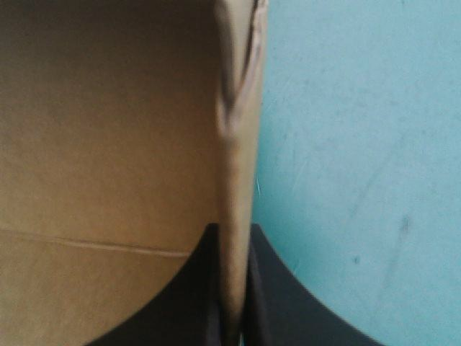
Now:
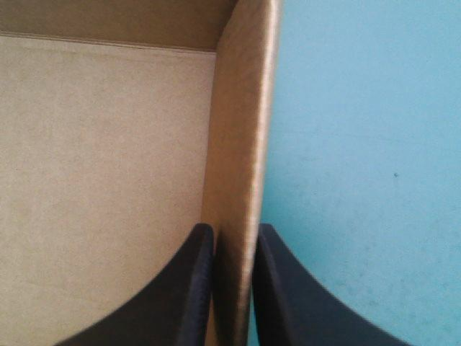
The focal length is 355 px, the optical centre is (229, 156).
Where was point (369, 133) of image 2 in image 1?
out of view
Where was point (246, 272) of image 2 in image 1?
moved
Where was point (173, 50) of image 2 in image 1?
out of view
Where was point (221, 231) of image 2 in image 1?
moved
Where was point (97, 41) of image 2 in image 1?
out of view
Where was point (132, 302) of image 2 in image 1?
on the gripper
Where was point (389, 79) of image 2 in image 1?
out of view
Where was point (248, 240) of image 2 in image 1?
moved
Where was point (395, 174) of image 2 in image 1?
out of view
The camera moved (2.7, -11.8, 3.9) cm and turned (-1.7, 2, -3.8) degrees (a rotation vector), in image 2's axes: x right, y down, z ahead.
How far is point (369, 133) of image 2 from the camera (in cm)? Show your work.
Same point in image 1: out of view, so can't triangulate
Estimated depth ≈ 20.1 cm
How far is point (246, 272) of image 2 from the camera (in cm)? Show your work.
Same point in image 1: it moved, so can't triangulate
Estimated depth ≈ 9.4 cm
